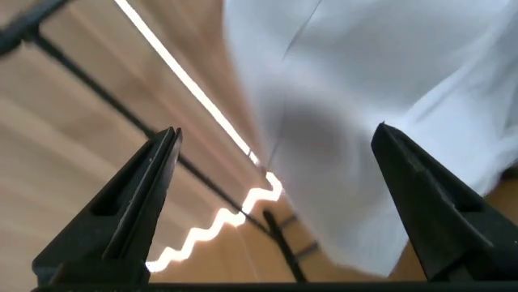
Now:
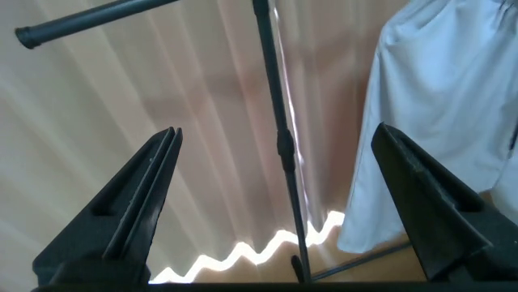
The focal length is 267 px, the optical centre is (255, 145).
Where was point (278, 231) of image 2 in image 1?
[249, 190]
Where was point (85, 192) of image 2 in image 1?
[57, 212]
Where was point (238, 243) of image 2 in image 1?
[217, 212]
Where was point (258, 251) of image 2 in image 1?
[236, 213]
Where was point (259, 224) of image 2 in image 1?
[226, 192]
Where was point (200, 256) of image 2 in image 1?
[188, 232]
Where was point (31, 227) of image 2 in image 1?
[29, 251]
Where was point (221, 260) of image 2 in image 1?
[208, 230]
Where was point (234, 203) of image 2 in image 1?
[194, 183]
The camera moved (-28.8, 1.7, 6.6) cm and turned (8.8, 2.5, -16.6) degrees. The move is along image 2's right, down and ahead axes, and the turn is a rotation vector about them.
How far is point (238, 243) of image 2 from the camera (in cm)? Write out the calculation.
Same point in image 1: (217, 212)
Lens distortion: small
Without the rotation = (217, 212) rotated by (-8.8, -2.5, 16.6) degrees = (178, 241)
Shift in x = 178 − 238 = -60 px
Pixels from centre = 178 − 255 = -77 px
Depth = (focal length × move right − pixels from centre × move ahead) / shift = (267 × (-28.8) − (-77) × 6.6) / (-60) = (-7689.6 − (-508.2)) / (-60) = -7181.4 / (-60) = 119.7 cm
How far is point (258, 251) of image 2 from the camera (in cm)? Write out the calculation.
Same point in image 1: (236, 213)
Lens distortion: small
Without the rotation = (236, 213) rotated by (-8.8, -2.5, 16.6) degrees = (197, 248)
Shift in x = 197 − 258 = -61 px
Pixels from centre = 197 − 255 = -58 px
Depth = (focal length × move right − pixels from centre × move ahead) / shift = (267 × (-28.8) − (-58) × 6.6) / (-61) = (-7689.6 − (-382.8)) / (-61) = -7306.8 / (-61) = 119.8 cm
